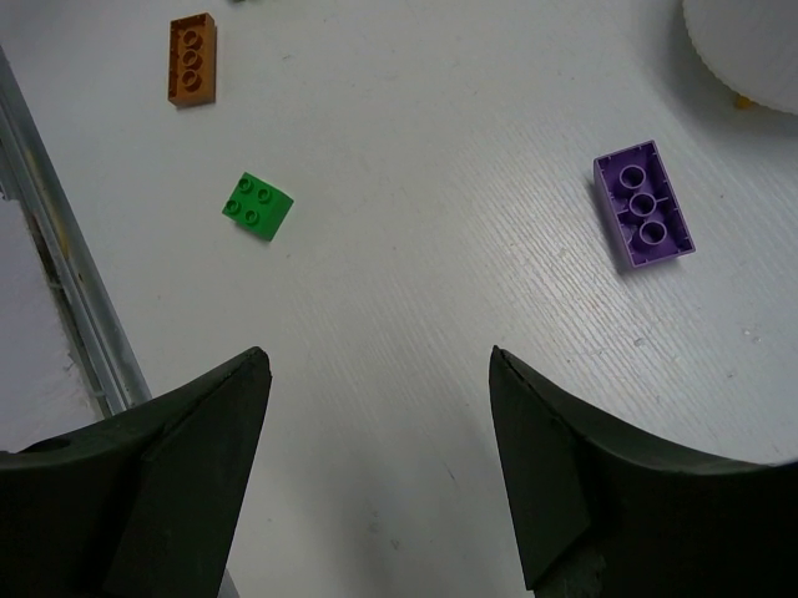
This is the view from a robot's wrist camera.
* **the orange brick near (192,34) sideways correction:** left: 5.8 in
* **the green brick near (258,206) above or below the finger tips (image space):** above
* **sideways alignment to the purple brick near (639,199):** right: 5.3 in
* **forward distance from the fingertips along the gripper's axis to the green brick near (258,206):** 6.6 in
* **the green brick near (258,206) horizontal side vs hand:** left
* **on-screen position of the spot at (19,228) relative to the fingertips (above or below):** above
